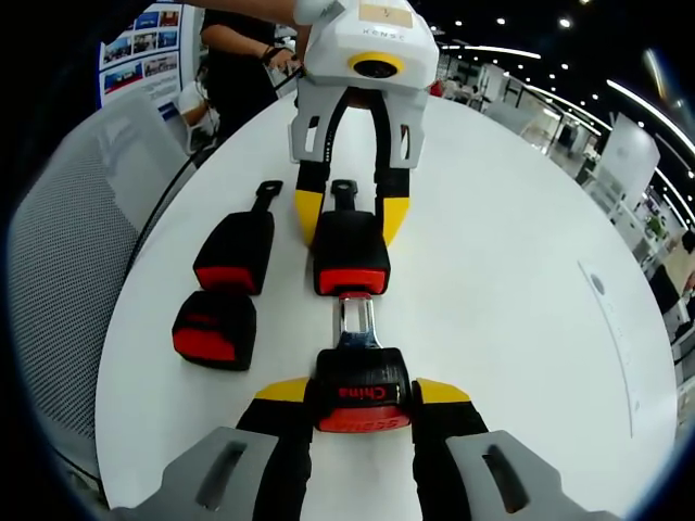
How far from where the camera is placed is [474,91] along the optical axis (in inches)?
124.25

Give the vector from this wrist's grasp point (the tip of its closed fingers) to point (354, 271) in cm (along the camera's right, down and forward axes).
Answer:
(-0.5, -6.0, 2.2)

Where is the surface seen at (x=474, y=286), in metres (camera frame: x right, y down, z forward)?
(0.104, 0.015, 0.183)

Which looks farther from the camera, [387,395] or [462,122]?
[462,122]

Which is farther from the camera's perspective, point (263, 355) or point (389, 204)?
point (389, 204)

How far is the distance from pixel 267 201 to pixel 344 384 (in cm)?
19.8

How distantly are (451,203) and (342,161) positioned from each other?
0.16 metres

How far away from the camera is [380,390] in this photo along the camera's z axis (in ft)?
0.32

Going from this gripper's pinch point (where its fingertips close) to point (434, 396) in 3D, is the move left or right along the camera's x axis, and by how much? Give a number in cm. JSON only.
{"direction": "right", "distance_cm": 3.0}

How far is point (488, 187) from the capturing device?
314mm

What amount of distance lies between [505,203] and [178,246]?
429 mm

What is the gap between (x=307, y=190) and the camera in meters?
0.16

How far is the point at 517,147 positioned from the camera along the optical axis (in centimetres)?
61.2

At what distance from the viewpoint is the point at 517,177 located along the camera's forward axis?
38.3 centimetres

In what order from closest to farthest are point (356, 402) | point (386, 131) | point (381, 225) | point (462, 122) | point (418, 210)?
1. point (356, 402)
2. point (386, 131)
3. point (381, 225)
4. point (418, 210)
5. point (462, 122)

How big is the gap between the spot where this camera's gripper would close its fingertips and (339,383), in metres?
0.03

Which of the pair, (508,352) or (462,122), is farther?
(462,122)

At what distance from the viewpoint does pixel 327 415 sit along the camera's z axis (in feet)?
0.30

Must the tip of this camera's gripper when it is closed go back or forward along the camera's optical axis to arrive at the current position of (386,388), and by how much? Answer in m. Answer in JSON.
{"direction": "back", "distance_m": 0.026}

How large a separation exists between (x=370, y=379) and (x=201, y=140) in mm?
2251

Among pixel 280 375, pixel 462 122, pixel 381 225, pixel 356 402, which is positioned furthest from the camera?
pixel 462 122

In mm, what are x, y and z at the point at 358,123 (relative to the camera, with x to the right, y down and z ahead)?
(7, -329, 444)

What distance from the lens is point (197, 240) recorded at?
0.19 meters

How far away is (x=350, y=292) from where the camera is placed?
15.7 cm

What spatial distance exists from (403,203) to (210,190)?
240mm

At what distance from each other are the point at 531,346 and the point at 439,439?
0.506ft

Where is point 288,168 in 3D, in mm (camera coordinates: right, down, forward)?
(-90, -135, 279)
